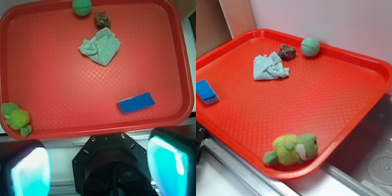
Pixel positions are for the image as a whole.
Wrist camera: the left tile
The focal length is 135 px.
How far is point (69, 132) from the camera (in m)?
0.263
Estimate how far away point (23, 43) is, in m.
0.280
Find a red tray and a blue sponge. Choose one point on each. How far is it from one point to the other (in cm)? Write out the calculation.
Red tray: pixel (50, 74), depth ~ 27.9 cm
Blue sponge: pixel (136, 102), depth ~ 25.9 cm
Gap in the image plane ~ 18.4 cm
Depth gap = 27.9 - 25.9 = 2.0 cm
Distance = sqrt(gap in the image plane**2 + depth gap**2) = sqrt(18.4**2 + 2.0**2) = 18.5 cm
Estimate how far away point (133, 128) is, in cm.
26.8
